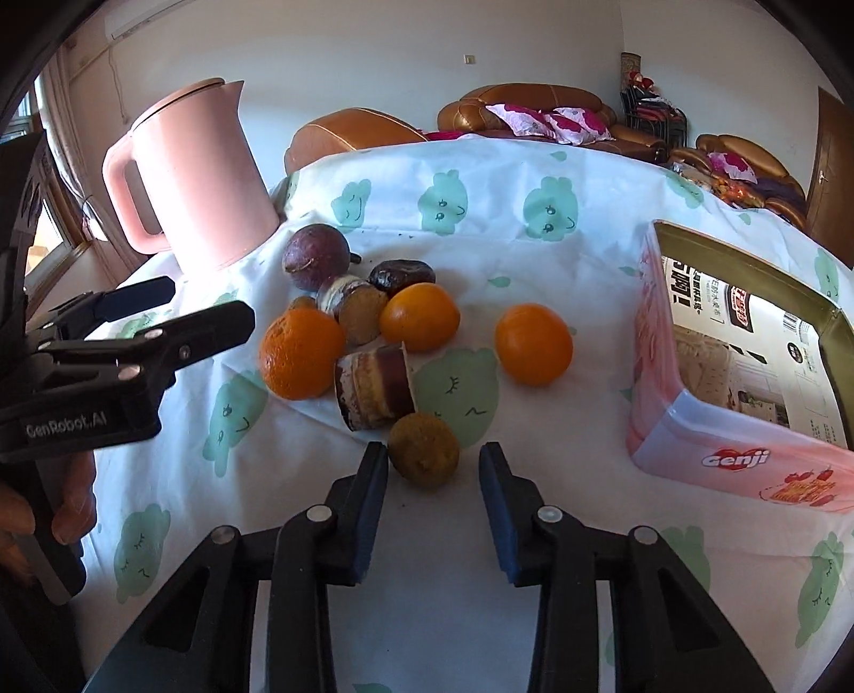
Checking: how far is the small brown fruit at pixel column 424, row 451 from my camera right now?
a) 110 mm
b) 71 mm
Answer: a
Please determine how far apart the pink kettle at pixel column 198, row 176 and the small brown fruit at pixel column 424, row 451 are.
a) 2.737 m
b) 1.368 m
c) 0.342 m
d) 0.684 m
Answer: c
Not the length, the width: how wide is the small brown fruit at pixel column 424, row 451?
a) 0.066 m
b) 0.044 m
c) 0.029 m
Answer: c
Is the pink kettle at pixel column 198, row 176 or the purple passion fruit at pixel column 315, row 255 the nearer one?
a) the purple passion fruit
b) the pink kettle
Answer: a
